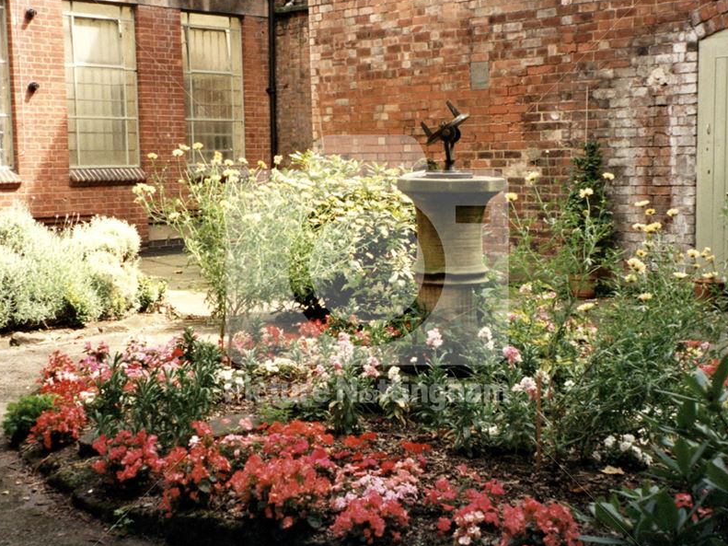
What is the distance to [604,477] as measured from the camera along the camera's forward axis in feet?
13.2

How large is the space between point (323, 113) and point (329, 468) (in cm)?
859

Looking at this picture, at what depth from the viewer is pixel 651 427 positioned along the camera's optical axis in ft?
12.2

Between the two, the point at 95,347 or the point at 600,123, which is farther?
the point at 600,123

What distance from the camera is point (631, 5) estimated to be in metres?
9.15

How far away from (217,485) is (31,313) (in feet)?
15.5

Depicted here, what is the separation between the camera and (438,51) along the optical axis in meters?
10.8

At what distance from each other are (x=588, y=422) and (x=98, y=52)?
1126 centimetres

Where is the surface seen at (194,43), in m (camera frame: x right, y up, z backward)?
(-2.73, 3.69, -14.59)

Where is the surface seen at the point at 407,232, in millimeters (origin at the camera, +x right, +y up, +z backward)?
(366, 343, -7659)

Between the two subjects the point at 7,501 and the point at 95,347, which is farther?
the point at 95,347

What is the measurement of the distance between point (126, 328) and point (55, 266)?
971 mm

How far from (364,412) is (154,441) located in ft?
4.04

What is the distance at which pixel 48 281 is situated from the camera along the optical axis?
824 cm

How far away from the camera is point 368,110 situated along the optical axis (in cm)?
1155

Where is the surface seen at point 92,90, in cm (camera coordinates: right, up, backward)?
(-402, 270, -1340)

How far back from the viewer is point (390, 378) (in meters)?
4.93

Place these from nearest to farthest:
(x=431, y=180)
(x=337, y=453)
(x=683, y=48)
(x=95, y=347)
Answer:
1. (x=337, y=453)
2. (x=431, y=180)
3. (x=95, y=347)
4. (x=683, y=48)

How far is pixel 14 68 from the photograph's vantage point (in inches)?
486

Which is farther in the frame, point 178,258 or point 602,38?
point 178,258

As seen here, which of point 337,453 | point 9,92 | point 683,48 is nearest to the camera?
point 337,453

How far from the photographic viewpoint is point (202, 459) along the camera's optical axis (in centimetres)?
400

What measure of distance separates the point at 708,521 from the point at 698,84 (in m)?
6.97
